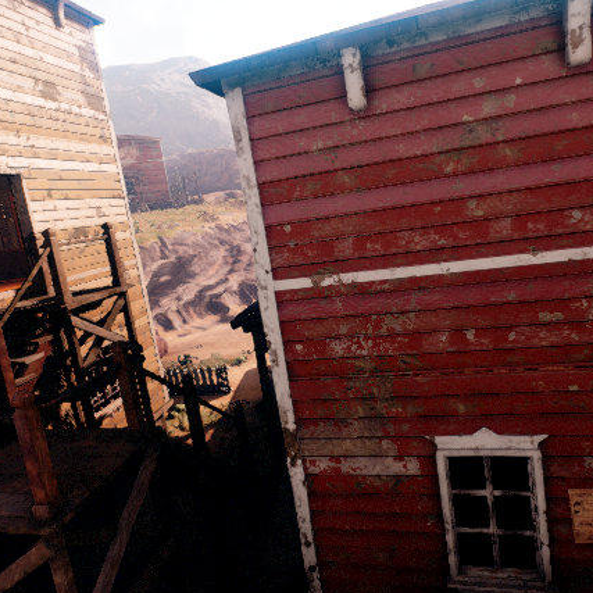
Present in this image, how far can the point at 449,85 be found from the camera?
12.2ft

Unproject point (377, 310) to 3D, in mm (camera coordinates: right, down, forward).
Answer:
(788, 126, 4339)

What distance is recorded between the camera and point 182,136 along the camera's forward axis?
229 ft

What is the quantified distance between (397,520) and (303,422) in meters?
1.40

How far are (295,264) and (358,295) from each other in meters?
0.70

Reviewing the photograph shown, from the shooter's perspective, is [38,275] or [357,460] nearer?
[357,460]

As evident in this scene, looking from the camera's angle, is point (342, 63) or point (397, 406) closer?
point (342, 63)

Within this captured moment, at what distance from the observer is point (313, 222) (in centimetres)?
431

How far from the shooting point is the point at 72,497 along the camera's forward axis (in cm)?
445

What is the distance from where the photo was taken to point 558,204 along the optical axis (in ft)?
12.2

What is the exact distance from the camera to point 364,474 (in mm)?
4791

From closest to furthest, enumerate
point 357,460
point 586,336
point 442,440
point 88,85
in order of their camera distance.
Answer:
1. point 586,336
2. point 442,440
3. point 357,460
4. point 88,85

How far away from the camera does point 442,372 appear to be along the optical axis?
14.2 feet

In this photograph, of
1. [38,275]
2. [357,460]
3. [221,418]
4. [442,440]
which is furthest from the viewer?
[221,418]

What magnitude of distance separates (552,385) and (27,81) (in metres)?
10.5

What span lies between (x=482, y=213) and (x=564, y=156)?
2.56ft

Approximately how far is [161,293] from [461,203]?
2404 cm

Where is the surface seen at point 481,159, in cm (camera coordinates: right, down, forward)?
(162, -121, 378)

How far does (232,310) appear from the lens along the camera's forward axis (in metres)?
26.7

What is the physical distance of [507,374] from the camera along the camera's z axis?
4.16m

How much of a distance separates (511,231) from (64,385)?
8.87m

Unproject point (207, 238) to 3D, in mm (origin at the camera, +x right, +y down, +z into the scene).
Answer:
(-5894, -3942, 29464)

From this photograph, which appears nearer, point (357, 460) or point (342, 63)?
point (342, 63)
